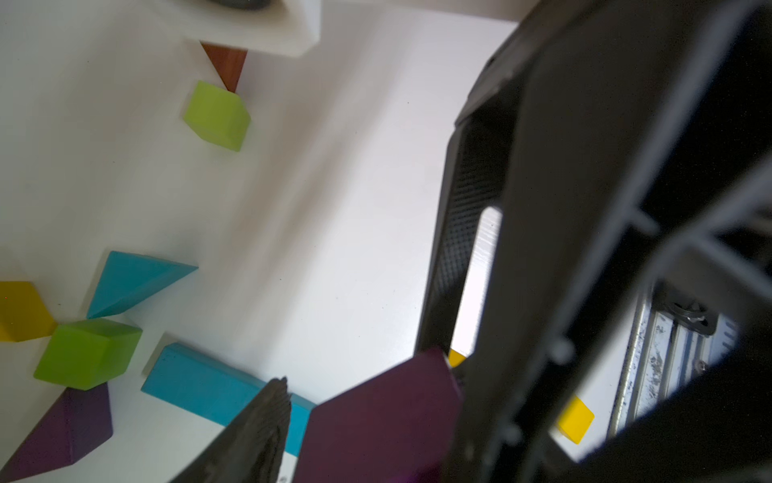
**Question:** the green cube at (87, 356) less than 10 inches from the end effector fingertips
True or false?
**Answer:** True.

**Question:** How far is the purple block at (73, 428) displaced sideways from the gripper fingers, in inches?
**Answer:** 7.3 inches left.

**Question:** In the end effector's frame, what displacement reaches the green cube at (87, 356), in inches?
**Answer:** 7.1 inches left / 1.7 inches down / 2.1 inches forward.

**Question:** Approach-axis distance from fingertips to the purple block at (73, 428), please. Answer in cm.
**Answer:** About 3.3 centimetres.

